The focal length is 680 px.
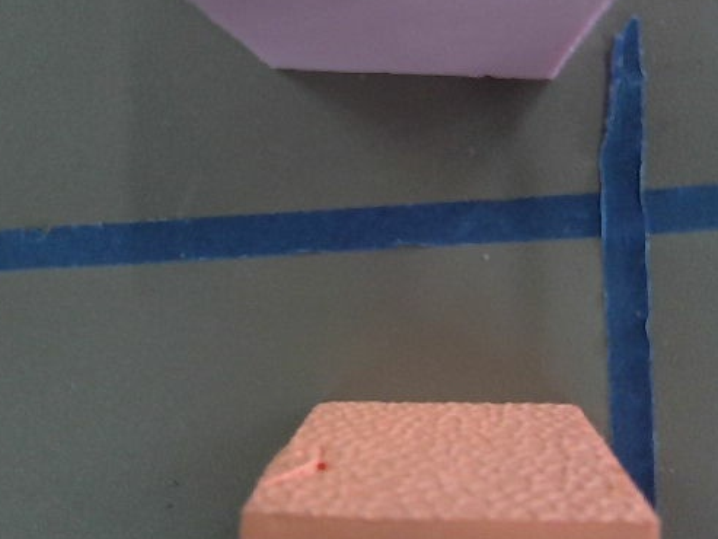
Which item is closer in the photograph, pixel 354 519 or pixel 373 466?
pixel 354 519

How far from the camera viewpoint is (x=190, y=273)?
0.174 meters

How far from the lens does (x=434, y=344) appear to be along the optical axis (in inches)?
6.55

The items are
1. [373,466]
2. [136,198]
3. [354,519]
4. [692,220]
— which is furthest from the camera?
[136,198]

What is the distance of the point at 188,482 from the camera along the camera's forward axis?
0.179 m

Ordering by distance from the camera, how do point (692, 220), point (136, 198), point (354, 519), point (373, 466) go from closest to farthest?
1. point (354, 519)
2. point (373, 466)
3. point (692, 220)
4. point (136, 198)

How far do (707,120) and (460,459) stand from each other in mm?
97

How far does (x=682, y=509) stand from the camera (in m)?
0.159

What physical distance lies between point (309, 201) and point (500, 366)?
0.062m

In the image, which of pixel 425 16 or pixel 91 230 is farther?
pixel 91 230

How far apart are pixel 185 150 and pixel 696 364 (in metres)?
0.136

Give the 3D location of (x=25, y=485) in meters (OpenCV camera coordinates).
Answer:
(-0.089, 0.058, 0.186)

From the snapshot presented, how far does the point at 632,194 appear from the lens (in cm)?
15.7

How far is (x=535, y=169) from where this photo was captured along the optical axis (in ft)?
0.526

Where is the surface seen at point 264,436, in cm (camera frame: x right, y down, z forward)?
(-2.4, 4.3, 17.5)

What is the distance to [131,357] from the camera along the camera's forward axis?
0.179 meters

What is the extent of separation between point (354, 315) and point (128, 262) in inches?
2.35

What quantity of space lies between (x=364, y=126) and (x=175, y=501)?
0.109 metres

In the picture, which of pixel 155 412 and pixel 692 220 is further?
pixel 155 412

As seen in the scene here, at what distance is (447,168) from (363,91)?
0.028m

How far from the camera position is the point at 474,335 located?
0.541ft

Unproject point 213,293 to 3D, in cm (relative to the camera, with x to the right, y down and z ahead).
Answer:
(-3.7, 0.6, 17.4)

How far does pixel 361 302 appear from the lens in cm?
16.9
